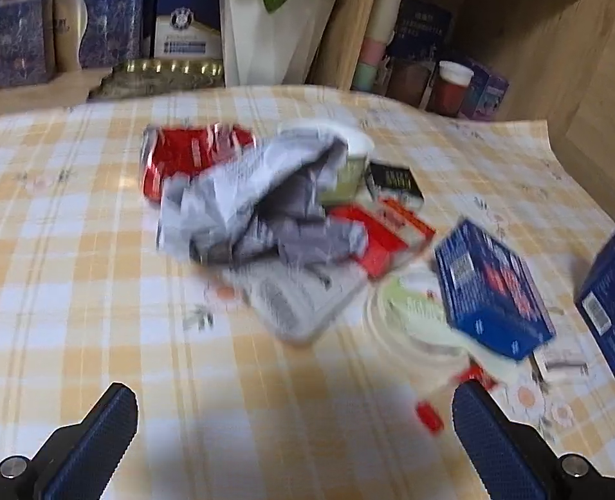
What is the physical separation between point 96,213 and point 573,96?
2.827ft

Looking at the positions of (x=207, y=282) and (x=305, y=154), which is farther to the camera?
(x=207, y=282)

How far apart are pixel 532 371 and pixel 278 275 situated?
21.4 centimetres

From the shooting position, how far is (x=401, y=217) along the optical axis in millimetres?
324

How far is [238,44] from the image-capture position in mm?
508

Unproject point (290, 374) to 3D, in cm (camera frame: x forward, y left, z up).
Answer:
(22.7, 1.0, -7.4)

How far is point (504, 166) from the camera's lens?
559 mm

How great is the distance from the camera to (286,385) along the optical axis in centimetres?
22.1

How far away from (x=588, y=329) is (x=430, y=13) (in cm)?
75.3

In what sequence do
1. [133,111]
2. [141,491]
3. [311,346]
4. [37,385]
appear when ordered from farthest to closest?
[133,111]
[311,346]
[37,385]
[141,491]

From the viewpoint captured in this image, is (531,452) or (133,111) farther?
(133,111)

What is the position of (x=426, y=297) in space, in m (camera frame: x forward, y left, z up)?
(0.274, -0.086, -0.033)

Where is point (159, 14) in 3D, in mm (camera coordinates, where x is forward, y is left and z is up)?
(616, 272, 450)

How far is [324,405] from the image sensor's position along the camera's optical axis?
0.216 m

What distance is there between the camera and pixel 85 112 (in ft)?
1.359

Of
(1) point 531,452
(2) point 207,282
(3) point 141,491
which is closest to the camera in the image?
(1) point 531,452

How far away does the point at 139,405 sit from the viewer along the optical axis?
189mm

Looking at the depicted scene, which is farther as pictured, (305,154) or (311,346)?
(311,346)

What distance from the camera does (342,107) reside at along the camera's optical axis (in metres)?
0.547

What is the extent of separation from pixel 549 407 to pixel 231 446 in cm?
23.1

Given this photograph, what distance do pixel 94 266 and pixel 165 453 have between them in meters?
0.145

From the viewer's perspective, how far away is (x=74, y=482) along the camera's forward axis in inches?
2.50

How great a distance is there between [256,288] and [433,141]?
420mm
